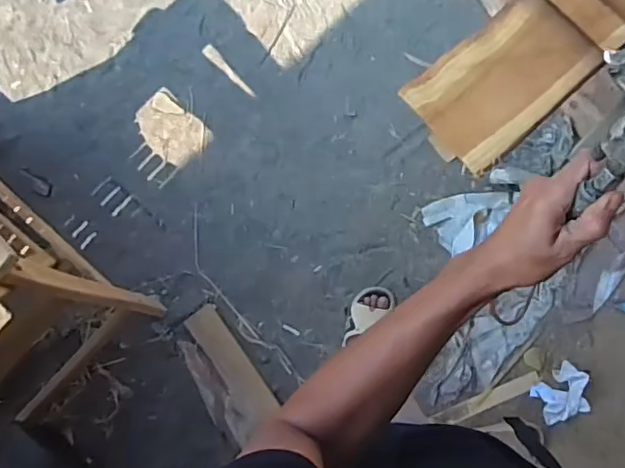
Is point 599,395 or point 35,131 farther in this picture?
point 35,131

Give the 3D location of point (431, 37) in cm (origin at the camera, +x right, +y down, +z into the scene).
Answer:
(33.5, -54.8, 153.5)

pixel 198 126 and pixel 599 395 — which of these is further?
pixel 198 126

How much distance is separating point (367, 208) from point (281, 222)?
23.0 cm

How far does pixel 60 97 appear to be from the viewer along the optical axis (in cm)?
155.8

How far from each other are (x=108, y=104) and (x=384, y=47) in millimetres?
745

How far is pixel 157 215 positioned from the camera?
152.4 centimetres

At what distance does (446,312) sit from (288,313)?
102.6 cm

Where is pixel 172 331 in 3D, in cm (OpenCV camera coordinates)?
(-35.2, 25.1, 146.1)

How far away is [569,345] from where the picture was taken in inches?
53.86

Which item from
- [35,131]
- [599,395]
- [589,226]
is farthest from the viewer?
[35,131]

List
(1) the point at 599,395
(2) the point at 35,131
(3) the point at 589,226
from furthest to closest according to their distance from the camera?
(2) the point at 35,131, (1) the point at 599,395, (3) the point at 589,226

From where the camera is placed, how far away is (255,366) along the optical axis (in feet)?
4.72

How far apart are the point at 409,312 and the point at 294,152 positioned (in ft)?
3.49

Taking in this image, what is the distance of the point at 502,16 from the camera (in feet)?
2.39

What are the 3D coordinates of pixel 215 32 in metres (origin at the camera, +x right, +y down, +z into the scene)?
(-0.250, -0.535, 1.537)

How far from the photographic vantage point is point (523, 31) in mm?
716

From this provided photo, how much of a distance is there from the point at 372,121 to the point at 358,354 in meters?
1.09

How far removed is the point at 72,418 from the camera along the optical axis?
1.42m

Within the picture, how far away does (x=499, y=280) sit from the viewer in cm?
43.9

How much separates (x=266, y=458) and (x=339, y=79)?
1237 millimetres

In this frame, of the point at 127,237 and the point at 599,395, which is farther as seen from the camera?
the point at 127,237

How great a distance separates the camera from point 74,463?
140.7cm
